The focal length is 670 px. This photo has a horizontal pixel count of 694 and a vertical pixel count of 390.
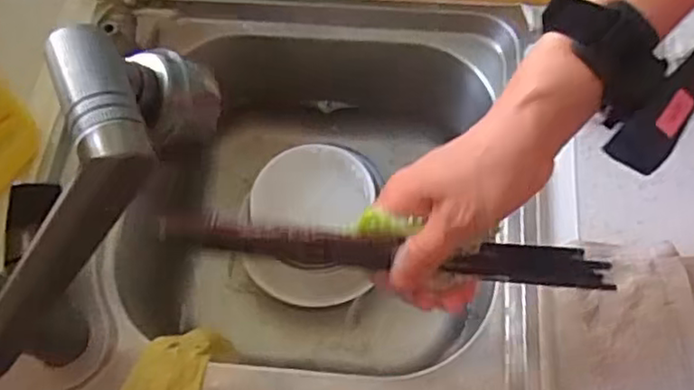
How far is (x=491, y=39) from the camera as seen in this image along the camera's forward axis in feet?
1.934

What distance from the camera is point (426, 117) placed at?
722mm

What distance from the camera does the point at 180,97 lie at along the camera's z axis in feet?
0.980

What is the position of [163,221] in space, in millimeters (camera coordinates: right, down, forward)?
(-96, 14, 350)

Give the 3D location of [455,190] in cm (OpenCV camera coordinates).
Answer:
(5.7, -0.2, 34.9)

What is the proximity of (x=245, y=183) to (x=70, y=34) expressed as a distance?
429 millimetres

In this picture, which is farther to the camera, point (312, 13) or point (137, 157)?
point (312, 13)

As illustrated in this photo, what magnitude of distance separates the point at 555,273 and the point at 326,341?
277 mm

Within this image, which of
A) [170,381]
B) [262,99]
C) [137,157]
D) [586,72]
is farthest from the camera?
[262,99]

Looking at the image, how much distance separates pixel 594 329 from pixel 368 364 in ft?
0.720

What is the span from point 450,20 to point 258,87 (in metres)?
0.196

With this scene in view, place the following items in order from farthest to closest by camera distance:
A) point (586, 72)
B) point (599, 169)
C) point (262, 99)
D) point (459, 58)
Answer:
point (262, 99)
point (459, 58)
point (599, 169)
point (586, 72)

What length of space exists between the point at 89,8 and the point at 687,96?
501 mm

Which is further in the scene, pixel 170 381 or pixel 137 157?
pixel 170 381

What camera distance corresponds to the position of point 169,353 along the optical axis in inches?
18.82

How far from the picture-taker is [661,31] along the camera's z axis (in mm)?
360

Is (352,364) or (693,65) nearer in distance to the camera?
(693,65)

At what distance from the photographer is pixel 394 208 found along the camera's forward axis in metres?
0.372

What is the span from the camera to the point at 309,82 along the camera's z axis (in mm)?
670

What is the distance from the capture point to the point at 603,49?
0.338m

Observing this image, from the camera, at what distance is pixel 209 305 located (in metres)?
0.619

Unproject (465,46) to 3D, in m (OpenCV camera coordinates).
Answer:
(0.105, -0.131, 0.594)

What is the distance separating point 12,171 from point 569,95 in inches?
16.77
